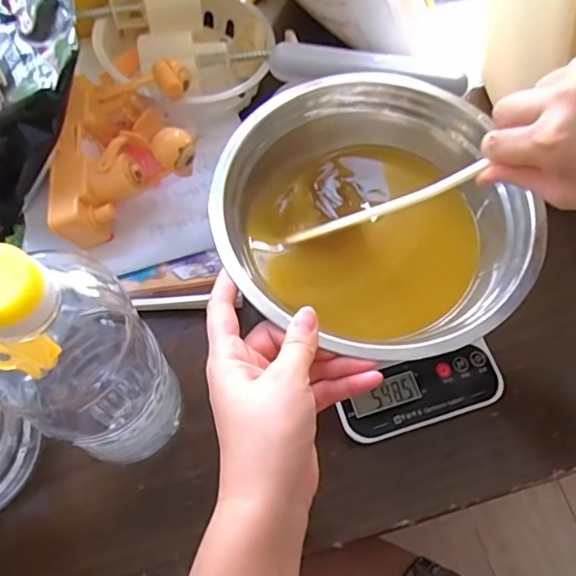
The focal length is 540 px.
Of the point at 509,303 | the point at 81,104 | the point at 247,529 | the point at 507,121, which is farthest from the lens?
the point at 81,104

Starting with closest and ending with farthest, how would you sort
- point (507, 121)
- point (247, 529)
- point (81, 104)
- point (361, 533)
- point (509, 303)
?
point (247, 529) → point (507, 121) → point (509, 303) → point (361, 533) → point (81, 104)

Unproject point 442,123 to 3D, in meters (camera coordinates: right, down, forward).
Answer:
(0.127, -0.135, 0.445)

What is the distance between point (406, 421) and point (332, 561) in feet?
0.686

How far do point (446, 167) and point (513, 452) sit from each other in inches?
9.41

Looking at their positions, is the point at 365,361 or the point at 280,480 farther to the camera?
the point at 365,361

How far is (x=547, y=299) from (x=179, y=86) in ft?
1.187

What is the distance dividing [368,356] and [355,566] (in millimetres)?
303

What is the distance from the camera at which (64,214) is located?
42.7cm

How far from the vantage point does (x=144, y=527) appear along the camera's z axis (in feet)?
1.304

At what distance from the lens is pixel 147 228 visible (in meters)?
0.470

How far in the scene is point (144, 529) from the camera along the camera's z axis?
0.397m

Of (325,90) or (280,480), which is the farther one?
(325,90)

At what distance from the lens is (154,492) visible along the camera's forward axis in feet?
1.337

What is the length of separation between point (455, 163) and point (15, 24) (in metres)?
0.362

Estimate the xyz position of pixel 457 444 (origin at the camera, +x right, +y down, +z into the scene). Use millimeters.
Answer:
(132, 121, 421)

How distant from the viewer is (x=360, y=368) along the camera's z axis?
340 millimetres

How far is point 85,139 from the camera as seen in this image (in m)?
0.467

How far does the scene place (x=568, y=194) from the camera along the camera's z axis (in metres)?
0.314

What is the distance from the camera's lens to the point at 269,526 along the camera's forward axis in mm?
269

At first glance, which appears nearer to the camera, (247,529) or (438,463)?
(247,529)

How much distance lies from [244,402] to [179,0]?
40.4 centimetres

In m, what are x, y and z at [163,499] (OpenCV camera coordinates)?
(-0.093, 0.159, 0.405)
